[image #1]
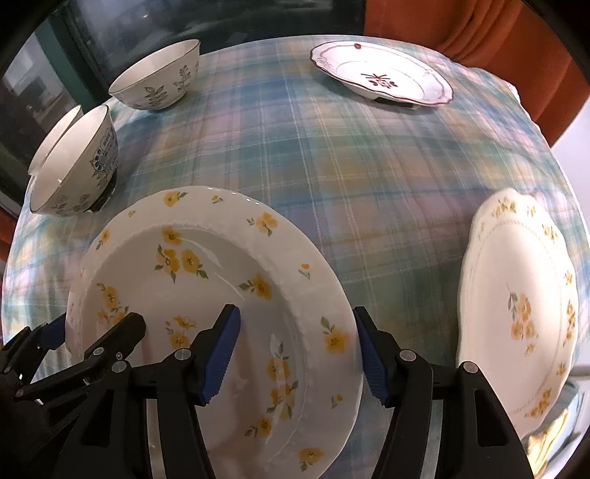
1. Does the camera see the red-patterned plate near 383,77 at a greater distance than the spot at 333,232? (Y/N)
Y
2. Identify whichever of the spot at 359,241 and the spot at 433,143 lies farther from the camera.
spot at 433,143
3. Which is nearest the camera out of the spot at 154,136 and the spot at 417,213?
spot at 417,213
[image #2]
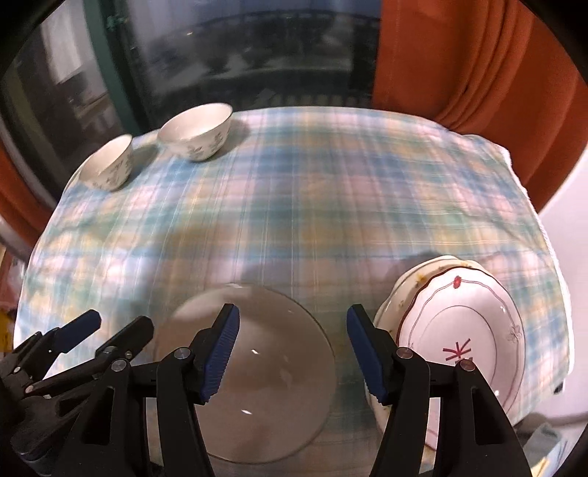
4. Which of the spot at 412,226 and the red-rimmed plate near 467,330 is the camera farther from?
spot at 412,226
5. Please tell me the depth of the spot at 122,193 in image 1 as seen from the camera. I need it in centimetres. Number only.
17.1
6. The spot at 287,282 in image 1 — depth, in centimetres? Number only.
10.0
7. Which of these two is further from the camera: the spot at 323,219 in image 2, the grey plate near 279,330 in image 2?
spot at 323,219 in image 2
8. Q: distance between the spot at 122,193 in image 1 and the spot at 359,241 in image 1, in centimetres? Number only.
21.8
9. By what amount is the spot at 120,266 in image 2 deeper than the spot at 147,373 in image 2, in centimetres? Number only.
17.5
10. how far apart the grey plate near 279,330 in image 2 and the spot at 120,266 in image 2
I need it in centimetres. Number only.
24.8
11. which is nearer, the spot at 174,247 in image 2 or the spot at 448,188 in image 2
spot at 174,247 in image 2
